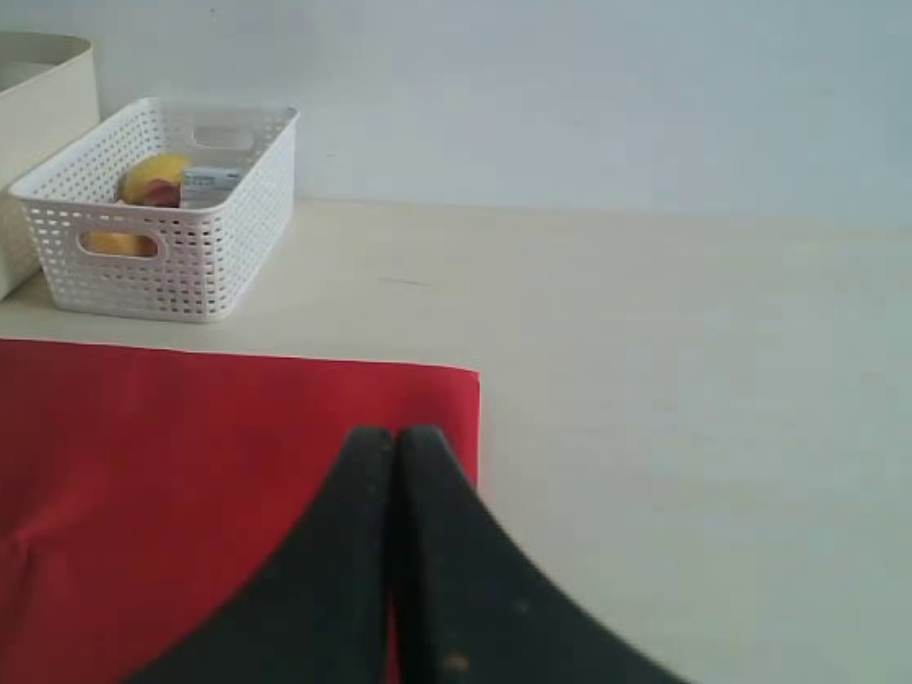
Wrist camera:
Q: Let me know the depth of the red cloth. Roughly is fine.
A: I'd estimate 40 centimeters.
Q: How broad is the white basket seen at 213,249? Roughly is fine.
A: Approximately 21 centimeters.
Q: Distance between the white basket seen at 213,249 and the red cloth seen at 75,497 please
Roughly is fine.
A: 18 centimeters or so.
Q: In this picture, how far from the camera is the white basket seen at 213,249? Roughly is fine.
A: I'd estimate 52 centimeters.
